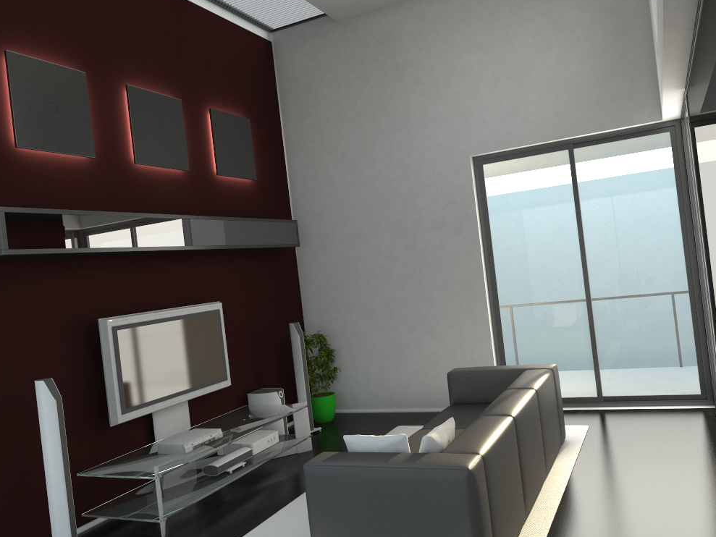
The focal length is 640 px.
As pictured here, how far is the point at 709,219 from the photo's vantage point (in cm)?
393

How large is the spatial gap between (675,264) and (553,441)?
7.87 ft

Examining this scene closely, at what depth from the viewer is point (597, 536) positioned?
358cm

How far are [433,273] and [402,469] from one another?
4037 mm

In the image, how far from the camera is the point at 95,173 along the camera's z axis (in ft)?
16.7

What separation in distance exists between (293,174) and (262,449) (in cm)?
338

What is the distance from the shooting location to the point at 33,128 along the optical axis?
4.57 meters

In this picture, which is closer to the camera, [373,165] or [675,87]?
[675,87]

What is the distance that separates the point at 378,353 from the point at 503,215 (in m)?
2.08

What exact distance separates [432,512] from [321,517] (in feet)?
2.01

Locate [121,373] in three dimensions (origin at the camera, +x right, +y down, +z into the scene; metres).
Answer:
(-1.79, 0.80, 4.87)

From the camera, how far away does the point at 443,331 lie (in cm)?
698

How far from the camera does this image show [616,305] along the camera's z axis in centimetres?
633

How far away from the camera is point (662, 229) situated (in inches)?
241

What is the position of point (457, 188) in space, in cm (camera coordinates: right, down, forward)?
(107, -85, 684)

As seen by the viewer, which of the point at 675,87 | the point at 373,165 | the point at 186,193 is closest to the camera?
the point at 675,87

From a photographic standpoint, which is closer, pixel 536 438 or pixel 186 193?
pixel 536 438

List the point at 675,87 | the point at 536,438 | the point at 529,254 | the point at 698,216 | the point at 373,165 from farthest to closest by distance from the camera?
the point at 373,165, the point at 529,254, the point at 698,216, the point at 675,87, the point at 536,438

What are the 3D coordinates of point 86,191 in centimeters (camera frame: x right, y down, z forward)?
(-211, -60, 500)

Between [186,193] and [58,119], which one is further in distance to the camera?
[186,193]

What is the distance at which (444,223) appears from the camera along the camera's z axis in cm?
692

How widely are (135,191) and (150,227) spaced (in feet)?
1.64

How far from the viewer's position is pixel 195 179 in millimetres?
6198
